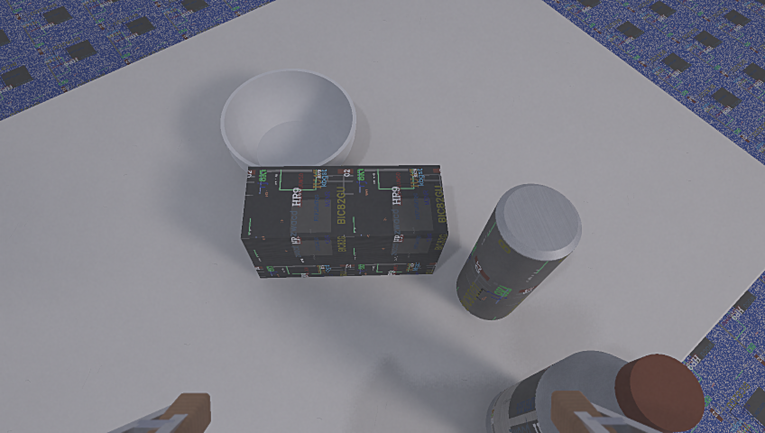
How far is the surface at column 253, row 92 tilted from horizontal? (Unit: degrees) 84°
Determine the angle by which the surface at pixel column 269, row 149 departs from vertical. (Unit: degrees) 90°
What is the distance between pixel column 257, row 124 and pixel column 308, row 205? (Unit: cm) 15.8 cm
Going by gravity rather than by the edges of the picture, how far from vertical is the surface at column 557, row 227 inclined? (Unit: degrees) 90°
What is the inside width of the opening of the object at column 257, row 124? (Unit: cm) 11.1 cm
